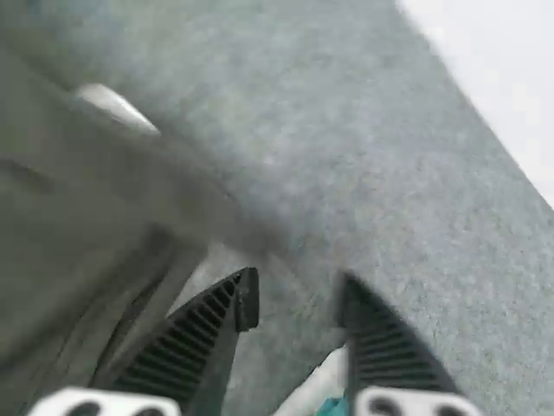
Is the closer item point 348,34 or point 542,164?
point 348,34

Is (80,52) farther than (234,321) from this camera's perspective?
Yes

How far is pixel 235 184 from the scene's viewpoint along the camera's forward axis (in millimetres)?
237

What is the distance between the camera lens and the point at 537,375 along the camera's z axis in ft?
1.219

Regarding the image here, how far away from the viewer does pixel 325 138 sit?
0.893 ft

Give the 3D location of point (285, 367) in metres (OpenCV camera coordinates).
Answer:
(0.000, 0.099, 0.244)

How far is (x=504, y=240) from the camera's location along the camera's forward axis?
1.187 feet

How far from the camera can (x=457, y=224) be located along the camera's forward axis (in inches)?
13.09

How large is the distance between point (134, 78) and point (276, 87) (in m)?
0.088

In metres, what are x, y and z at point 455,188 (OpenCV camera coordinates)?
(0.145, -0.017, 0.334)

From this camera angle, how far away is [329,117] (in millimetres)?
275

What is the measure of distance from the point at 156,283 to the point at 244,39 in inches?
6.18

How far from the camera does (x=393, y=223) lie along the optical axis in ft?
0.976

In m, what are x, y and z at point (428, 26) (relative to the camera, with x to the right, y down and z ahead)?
(0.118, -0.152, 0.326)

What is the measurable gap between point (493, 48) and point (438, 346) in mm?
243

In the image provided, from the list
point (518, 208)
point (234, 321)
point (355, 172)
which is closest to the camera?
point (234, 321)

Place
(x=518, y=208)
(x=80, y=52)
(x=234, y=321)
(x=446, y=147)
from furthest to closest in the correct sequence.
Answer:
(x=518, y=208), (x=446, y=147), (x=80, y=52), (x=234, y=321)

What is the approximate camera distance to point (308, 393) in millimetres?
240

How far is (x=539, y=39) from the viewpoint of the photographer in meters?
0.296

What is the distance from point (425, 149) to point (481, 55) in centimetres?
9.3

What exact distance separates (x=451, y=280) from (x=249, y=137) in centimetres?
20.6

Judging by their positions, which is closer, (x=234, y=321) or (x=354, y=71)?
(x=234, y=321)

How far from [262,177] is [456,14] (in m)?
0.214
